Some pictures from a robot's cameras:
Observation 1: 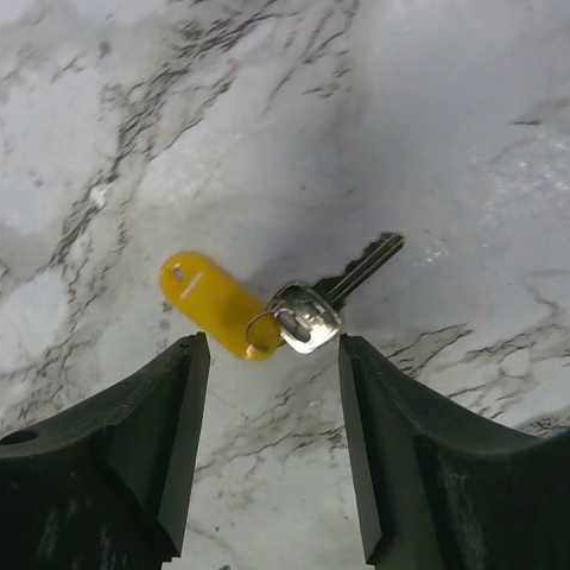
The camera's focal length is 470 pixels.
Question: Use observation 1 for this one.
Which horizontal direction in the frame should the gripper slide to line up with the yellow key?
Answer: left

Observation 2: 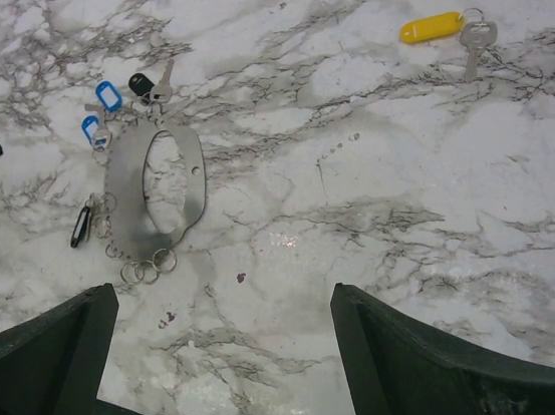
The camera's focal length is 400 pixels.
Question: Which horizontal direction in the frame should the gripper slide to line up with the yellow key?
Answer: right

